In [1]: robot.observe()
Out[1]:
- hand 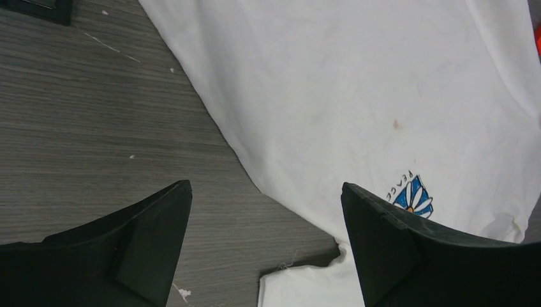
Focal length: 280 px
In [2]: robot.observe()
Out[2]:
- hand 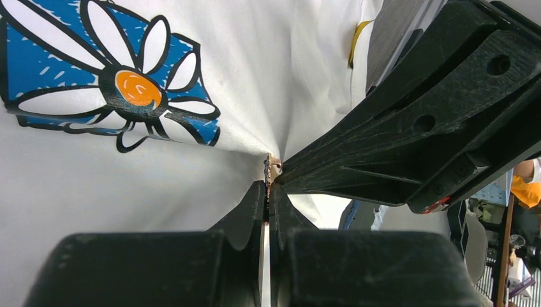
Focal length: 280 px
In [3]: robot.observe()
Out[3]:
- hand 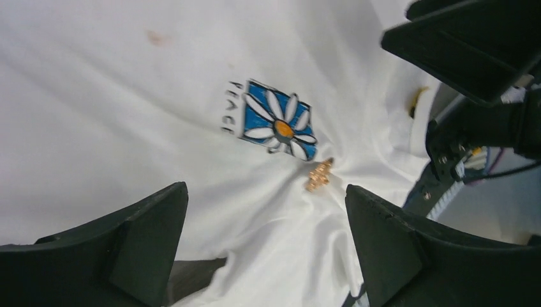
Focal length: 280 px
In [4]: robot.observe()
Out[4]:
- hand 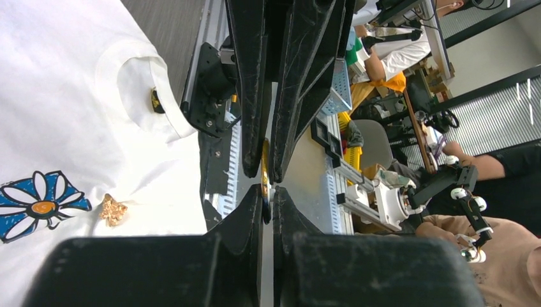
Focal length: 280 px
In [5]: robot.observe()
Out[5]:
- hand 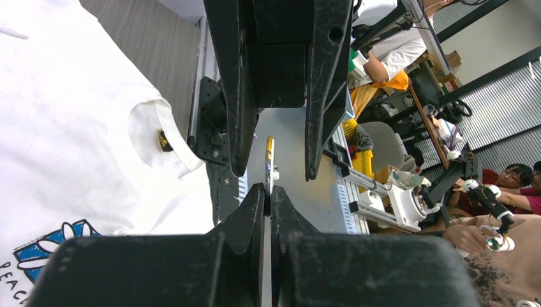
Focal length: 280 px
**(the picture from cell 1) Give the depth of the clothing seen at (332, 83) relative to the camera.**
About 10.8 inches

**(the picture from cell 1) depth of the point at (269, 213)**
About 10.5 inches

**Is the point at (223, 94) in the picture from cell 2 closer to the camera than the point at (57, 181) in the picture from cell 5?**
Yes

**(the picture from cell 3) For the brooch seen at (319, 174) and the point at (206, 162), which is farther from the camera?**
The brooch seen at (319, 174)

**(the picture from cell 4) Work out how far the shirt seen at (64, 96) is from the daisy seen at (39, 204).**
About 5.3 inches

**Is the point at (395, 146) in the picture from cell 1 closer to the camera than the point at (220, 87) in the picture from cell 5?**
Yes

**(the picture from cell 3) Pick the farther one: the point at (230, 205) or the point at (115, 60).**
The point at (230, 205)

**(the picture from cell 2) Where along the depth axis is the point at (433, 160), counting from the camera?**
About 5.6 inches

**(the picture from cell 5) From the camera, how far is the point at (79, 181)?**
About 13.3 inches

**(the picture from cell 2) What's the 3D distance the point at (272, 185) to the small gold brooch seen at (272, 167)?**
About 0.7 inches

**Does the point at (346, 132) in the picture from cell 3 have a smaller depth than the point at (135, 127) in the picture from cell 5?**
Yes

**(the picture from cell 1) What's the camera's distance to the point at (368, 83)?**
About 11.5 inches

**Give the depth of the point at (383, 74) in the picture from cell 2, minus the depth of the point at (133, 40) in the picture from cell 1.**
4.6 inches

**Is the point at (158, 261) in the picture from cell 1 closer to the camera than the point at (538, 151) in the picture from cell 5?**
Yes

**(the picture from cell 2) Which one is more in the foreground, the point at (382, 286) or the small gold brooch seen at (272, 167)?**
The point at (382, 286)

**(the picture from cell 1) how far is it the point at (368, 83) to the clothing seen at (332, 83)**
About 1.9 inches

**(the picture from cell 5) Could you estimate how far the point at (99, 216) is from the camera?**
About 13.0 inches

